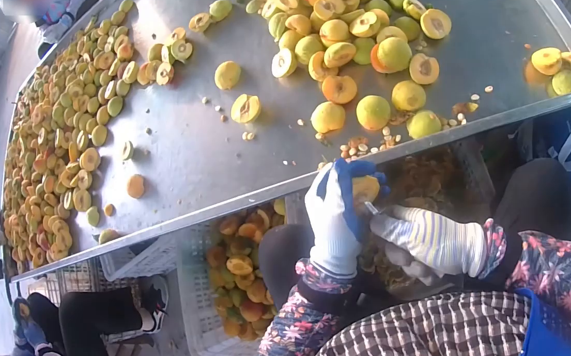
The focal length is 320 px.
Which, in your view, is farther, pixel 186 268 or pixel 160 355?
pixel 160 355

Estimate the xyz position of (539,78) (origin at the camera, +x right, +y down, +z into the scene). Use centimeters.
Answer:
(47.8, -20.1, 44.4)

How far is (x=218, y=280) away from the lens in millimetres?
858

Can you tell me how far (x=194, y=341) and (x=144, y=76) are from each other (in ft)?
2.386

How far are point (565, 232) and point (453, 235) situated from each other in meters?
0.226

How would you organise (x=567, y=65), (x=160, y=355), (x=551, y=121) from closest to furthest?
(x=567, y=65) < (x=551, y=121) < (x=160, y=355)

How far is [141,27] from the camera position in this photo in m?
0.931

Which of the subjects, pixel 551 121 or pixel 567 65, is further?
pixel 551 121

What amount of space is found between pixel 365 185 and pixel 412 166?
1.455ft

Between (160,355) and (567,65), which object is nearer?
(567,65)

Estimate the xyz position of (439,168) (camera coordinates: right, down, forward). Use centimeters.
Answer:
(37.7, -2.6, 71.9)

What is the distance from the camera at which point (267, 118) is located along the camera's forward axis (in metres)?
0.630

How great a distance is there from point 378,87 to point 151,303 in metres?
1.084

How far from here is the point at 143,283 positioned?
3.686ft

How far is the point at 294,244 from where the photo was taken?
0.514m

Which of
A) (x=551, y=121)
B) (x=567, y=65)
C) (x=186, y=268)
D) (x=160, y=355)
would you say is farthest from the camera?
(x=160, y=355)

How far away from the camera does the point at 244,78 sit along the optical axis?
2.254 ft

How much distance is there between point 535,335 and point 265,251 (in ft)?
1.306

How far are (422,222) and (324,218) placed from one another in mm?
112

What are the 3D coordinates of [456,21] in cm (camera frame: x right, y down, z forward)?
(33.8, -33.4, 53.0)

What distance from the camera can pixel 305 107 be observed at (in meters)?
0.604

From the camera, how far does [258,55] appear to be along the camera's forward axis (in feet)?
2.250

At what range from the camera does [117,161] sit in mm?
789
